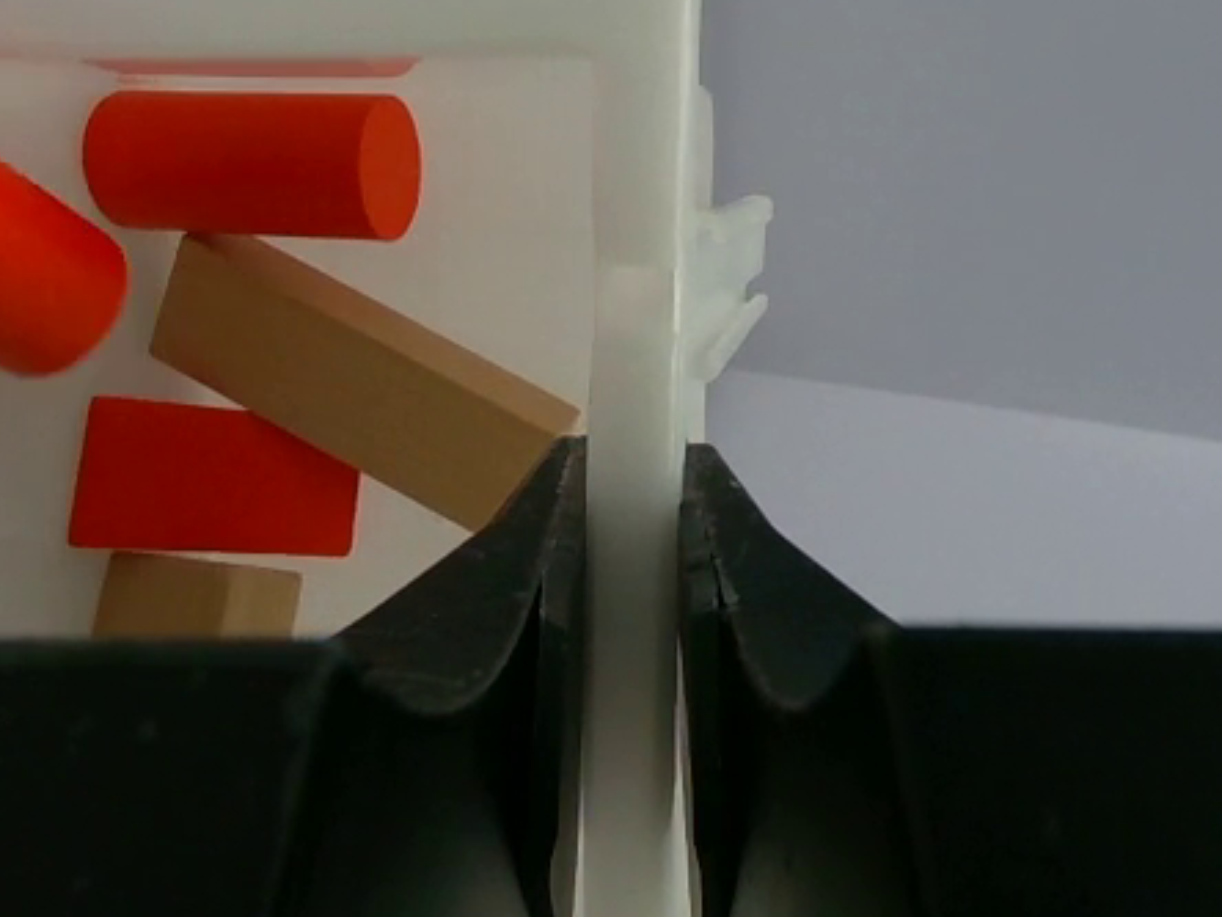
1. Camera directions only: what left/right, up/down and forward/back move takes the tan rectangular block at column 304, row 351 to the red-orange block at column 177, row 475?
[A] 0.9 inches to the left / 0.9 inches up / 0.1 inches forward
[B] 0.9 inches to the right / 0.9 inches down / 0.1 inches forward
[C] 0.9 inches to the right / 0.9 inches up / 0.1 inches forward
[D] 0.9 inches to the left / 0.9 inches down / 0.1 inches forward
[D]
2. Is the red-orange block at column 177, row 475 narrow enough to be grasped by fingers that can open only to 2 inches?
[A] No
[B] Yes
[B]
